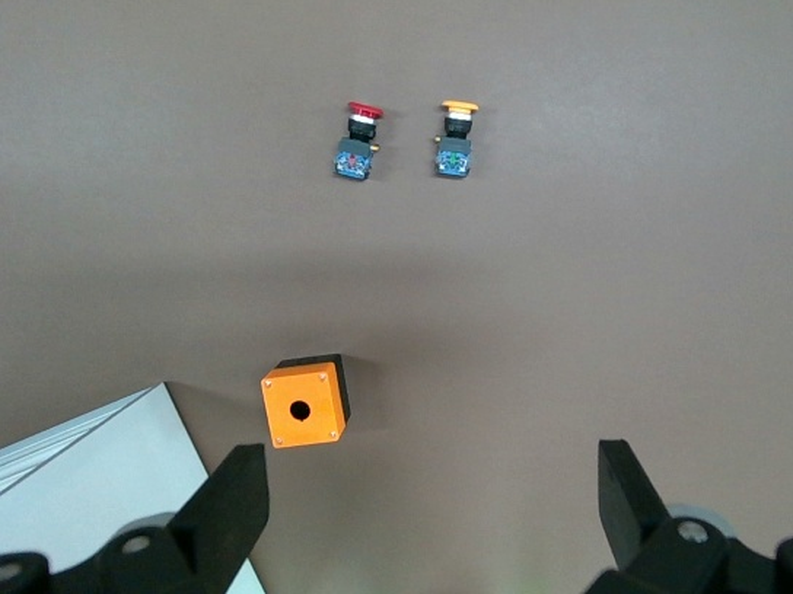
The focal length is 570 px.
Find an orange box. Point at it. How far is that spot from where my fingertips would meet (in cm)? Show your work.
Where the fingertips would meet: at (432, 452), depth ≈ 16.4 cm
Orange box: at (306, 398), depth ≈ 59.2 cm
Forward = object depth − fingertip depth = 59.2 − 16.4 = 42.8 cm
Right of the fingertips ≈ -16.1 cm
Down from the fingertips ≈ 10.0 cm
Distance = √(forward² + right² + down²) = √(42.8² + (-16.1)² + 10.0²) = 46.8 cm
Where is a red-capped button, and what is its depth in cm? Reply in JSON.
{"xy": [360, 109], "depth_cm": 58.7}
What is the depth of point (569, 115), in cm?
61.4
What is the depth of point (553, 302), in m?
0.641
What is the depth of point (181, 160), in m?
0.622
